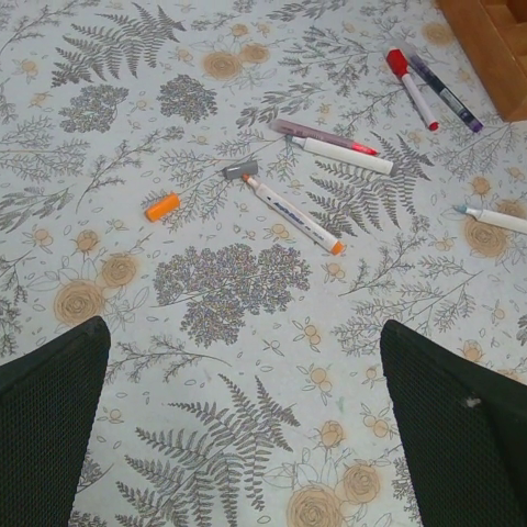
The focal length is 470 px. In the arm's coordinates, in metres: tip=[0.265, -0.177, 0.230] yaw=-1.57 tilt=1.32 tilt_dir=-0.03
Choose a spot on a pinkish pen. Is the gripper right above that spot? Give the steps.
Pinkish pen: at (284, 126)
Where the gripper would land: (221, 422)
Offset right in the picture ≈ 0.053 m
Offset up in the picture ≈ 0.274 m
Picture right, in the arm's axes = (cos(yaw), sin(yaw)) = (cos(-1.57), sin(-1.57)) = (0.001, -1.000)
Picture up, in the arm's axes = (-sin(yaw), cos(yaw)) = (1.000, 0.001)
Move = offset right × picture right + offset up × picture up = 0.053 × (0.001, -1.000) + 0.274 × (1.000, 0.001) = (0.274, -0.053) m
Target = tip + move = (0.265, -0.177) + (0.274, -0.053) = (0.539, -0.230) m
Distance to move = √(0.274² + (-0.053)²) = 0.279 m
Lined up (within 0.02 m)? 0.279 ≥ 0.02, so no
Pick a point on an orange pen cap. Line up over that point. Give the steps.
Orange pen cap: at (168, 203)
Where the gripper would land: (221, 422)
Offset right in the picture ≈ -0.051 m
Offset up in the picture ≈ 0.180 m
Picture right, in the arm's axes = (cos(yaw), sin(yaw)) = (cos(-1.57), sin(-1.57)) = (0.001, -1.000)
Picture up, in the arm's axes = (-sin(yaw), cos(yaw)) = (1.000, 0.001)
Move = offset right × picture right + offset up × picture up = -0.051 × (0.001, -1.000) + 0.180 × (1.000, 0.001) = (0.180, 0.051) m
Target = tip + move = (0.265, -0.177) + (0.180, 0.051) = (0.445, -0.126) m
Distance to move = √(0.180² + 0.051²) = 0.187 m
Lined up already (within 0.02 m)? 0.187 ≥ 0.02, so no
